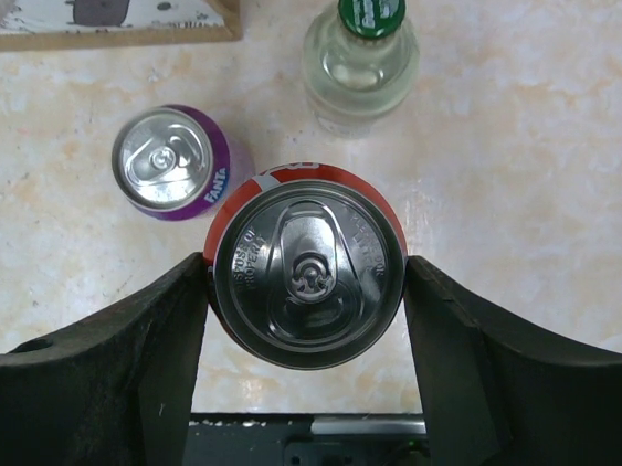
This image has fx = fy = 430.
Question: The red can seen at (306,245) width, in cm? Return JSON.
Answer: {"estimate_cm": 6}

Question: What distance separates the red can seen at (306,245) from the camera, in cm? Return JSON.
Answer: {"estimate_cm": 12}

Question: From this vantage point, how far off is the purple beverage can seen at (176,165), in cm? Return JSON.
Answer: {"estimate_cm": 23}

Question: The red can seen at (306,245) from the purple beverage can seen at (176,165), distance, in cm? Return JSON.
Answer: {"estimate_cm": 13}

